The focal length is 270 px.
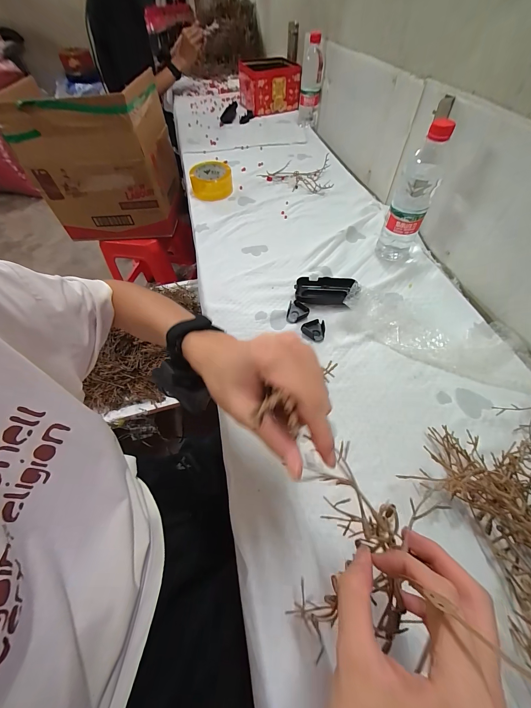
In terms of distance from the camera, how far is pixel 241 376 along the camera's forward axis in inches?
7.76

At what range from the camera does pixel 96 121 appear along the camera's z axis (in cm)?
81.5

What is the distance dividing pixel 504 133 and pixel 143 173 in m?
1.001

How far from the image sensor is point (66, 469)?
286 mm

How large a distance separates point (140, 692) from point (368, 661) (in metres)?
0.311

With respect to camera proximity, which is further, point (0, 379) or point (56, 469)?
point (56, 469)

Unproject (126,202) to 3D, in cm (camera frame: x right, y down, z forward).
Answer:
(-52.0, -56.6, 100.7)

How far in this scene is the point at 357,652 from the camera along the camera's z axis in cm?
15.8

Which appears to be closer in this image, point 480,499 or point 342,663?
point 342,663

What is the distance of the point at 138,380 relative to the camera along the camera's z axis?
0.833 m

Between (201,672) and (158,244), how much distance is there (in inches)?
49.93

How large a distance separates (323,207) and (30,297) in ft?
2.101

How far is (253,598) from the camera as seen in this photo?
0.920 feet

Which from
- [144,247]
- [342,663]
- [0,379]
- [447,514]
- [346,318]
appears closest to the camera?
[342,663]

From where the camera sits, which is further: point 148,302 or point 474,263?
point 474,263

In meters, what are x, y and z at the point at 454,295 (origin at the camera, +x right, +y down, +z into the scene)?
(0.352, -0.110, 0.516)

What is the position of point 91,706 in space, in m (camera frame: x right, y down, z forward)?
(-0.168, 0.341, 0.263)

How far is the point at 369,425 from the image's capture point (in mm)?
373

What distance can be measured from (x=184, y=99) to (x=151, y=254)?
68.9 centimetres

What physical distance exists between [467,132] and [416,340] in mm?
362

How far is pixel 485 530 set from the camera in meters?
0.301

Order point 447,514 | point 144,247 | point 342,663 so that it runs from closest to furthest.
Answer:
point 342,663
point 447,514
point 144,247

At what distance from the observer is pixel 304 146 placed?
2.932 ft
